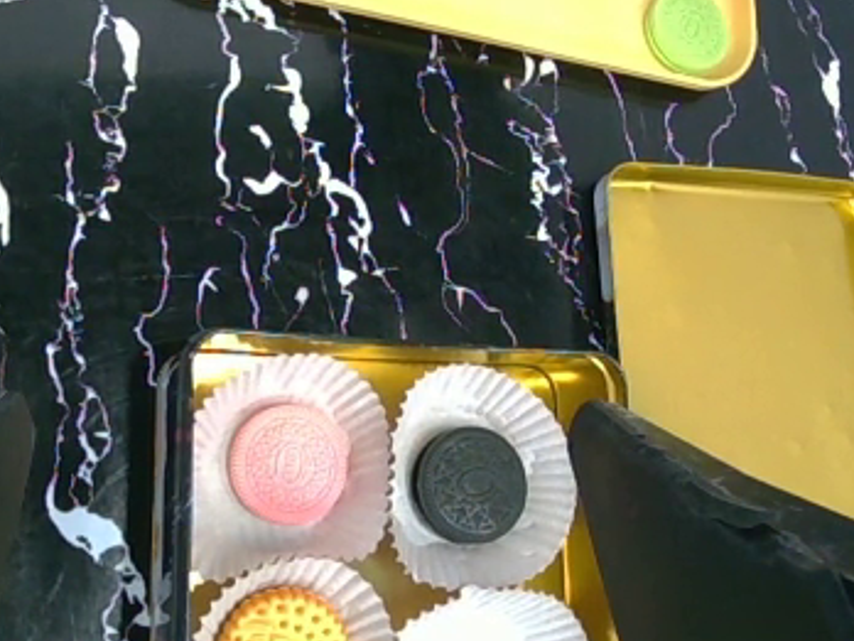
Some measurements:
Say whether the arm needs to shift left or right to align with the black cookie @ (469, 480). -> right
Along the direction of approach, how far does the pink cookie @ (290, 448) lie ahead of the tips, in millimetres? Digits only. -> 107
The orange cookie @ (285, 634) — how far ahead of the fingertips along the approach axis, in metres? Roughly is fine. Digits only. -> 0.05
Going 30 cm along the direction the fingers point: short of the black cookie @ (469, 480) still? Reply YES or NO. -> NO
